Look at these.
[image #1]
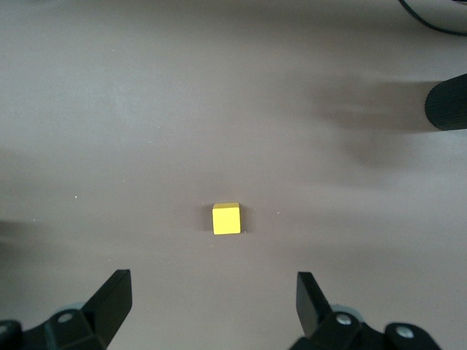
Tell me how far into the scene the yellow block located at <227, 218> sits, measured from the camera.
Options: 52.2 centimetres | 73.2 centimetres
52.2 centimetres
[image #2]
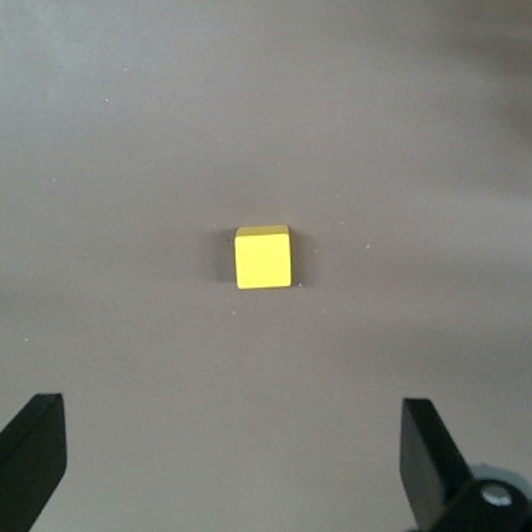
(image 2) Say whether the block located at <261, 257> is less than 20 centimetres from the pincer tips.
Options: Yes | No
No
